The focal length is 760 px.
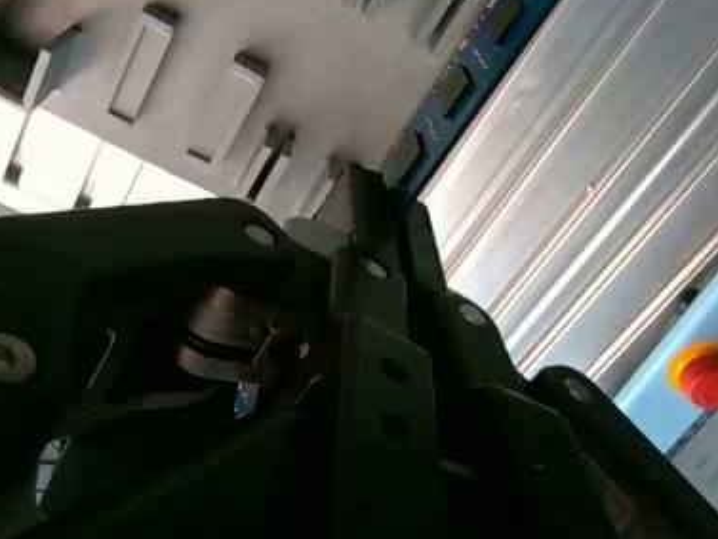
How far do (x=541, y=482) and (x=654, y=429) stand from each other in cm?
38.9

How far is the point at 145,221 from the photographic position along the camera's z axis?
0.349ft

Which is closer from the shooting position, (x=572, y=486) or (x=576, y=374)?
(x=572, y=486)

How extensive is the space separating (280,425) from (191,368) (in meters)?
0.027

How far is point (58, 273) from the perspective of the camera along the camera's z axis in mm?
89

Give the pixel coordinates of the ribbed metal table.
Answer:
(669, 56)

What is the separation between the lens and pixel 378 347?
0.100 metres

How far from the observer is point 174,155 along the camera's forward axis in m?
0.386

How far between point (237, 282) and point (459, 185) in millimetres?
306

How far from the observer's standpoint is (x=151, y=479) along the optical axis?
7.3cm

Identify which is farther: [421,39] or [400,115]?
[400,115]

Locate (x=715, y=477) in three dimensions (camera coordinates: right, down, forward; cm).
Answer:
(21.9, 12.8, 47.1)

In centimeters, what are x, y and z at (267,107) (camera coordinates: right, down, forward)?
(-4.6, -8.0, 37.4)

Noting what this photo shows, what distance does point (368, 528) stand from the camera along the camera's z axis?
71mm

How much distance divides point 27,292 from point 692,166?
0.388 metres

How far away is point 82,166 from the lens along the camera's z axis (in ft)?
1.305

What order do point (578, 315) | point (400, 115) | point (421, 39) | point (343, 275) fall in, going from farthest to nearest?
point (578, 315), point (400, 115), point (421, 39), point (343, 275)

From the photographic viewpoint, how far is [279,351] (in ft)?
0.382
